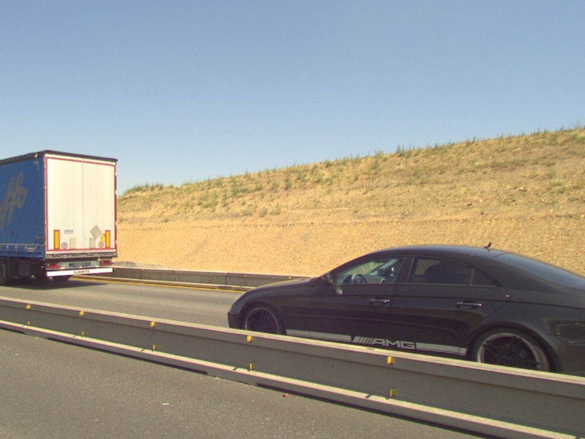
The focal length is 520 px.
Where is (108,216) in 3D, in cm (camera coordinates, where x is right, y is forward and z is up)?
(-560, 1542, 8)

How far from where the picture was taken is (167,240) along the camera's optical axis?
54.1 metres

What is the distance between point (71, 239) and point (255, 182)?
52.9 m

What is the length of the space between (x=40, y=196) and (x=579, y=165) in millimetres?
42857

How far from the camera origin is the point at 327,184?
58193mm

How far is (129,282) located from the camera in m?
17.2

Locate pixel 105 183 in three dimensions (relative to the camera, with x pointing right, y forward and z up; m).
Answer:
(-5.68, 15.39, 1.07)

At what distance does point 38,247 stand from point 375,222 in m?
31.6

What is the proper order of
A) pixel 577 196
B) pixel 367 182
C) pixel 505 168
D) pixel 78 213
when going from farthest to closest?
pixel 367 182 > pixel 505 168 > pixel 577 196 > pixel 78 213

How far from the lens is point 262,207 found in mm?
58867

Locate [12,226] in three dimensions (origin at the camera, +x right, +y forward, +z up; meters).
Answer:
(-8.74, 15.43, -0.21)

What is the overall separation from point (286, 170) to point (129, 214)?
168 feet

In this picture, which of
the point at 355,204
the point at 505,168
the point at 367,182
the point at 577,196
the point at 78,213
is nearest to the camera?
the point at 78,213

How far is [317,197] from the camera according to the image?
56.3 meters

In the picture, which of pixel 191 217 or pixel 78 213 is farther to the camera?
pixel 191 217

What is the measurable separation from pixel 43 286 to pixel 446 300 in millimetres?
14737

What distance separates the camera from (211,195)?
68.3 meters

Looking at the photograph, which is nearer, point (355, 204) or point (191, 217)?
point (355, 204)

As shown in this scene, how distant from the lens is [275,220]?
4952cm

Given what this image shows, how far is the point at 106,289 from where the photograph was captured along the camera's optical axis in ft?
51.5

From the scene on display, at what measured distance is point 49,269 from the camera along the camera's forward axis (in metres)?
14.8

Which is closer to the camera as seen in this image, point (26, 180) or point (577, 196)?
point (26, 180)

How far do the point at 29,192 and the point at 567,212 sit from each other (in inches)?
1291
